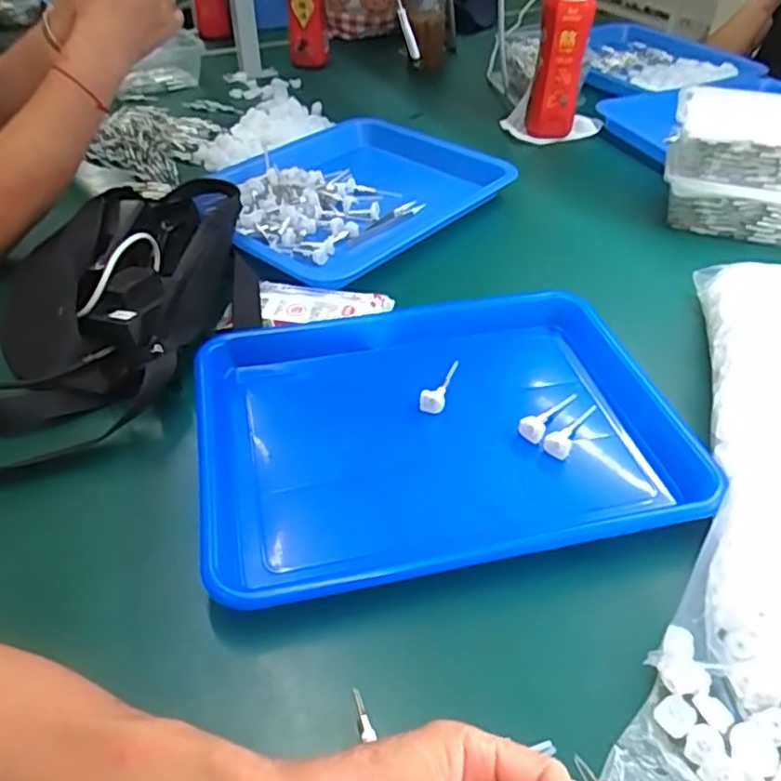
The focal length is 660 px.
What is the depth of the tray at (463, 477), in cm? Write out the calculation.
Edge pixels: (200, 574), (722, 470)
True span ≈ 39.1 cm
Span in the image = √((722 − 200)² + (574 − 470)²) = 532 px
Distance = focal length × true span ÷ span in the image = 660 × 39.1 ÷ 532 = 48.5 cm
